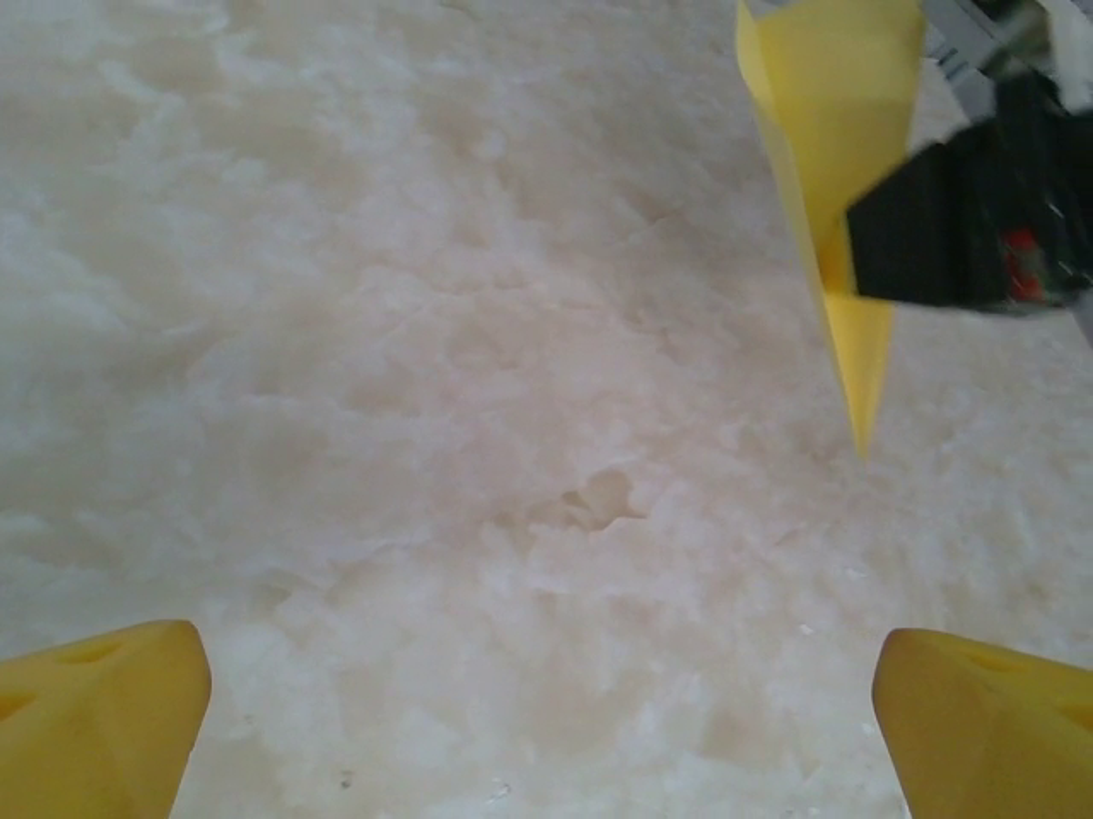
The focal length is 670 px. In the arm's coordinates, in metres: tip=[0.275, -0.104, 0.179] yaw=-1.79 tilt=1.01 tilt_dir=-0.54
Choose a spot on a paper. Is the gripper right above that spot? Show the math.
Paper: pixel (829, 67)
Spot straight below the gripper: (313, 718)
Gap right in the picture ≈ 0.138 m
Gap up in the picture ≈ 0.239 m
Picture right, in the arm's axes = (cos(yaw), sin(yaw)) = (cos(-1.79), sin(-1.79)) = (-0.217, -0.976)
Picture up, in the arm's axes = (-sin(yaw), cos(yaw)) = (0.976, -0.217)
Move = gap right · picture right + gap up · picture up = 0.138 · (-0.217, -0.976) + 0.239 · (0.976, -0.217) = (0.203, -0.187) m
Target = tip + move = (0.275, -0.104) + (0.203, -0.187) = (0.478, -0.291) m
Length of the move = √(0.203² + (-0.187)²) = 0.276 m
Lined up (within 0.02 m)? 0.276 ≥ 0.02, so no
